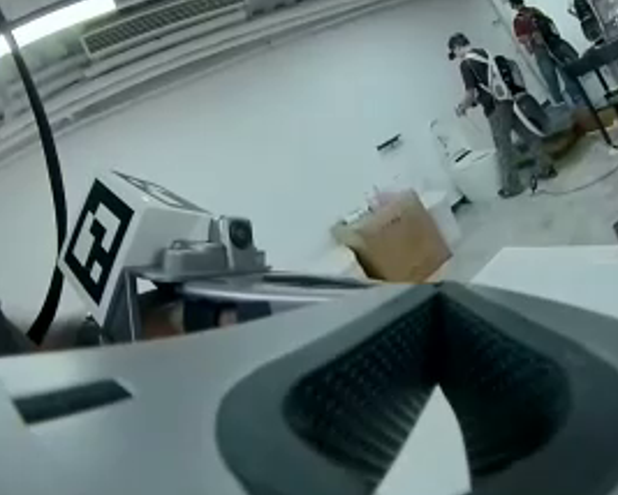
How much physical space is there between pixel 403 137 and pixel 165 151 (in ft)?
6.77

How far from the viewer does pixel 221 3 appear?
219.0 cm

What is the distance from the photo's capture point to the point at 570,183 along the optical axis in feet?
6.86

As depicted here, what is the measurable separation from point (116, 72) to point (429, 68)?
2820mm

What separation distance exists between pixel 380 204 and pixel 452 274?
0.75m

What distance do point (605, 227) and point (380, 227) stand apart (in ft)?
4.70

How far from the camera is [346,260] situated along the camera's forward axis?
2.60 metres

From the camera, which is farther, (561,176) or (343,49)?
(343,49)

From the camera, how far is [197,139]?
2.84 m

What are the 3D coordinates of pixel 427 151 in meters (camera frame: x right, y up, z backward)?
(1.108, 0.888, -3.206)

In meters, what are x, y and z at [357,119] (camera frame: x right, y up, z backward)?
(0.401, 1.138, -3.072)

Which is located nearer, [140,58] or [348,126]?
[140,58]

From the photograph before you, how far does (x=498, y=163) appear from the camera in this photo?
8.673 ft

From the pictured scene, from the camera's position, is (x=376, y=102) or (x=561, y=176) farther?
(x=376, y=102)

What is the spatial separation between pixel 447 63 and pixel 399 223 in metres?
2.04

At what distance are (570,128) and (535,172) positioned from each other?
0.77 m

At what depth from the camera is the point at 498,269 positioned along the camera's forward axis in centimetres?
95.5

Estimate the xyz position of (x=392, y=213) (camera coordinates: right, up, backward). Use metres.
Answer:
(0.563, 0.216, -2.449)

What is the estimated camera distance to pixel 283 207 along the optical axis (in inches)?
118.66

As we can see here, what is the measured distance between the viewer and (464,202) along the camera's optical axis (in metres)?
3.25

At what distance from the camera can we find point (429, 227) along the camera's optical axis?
8.157 feet
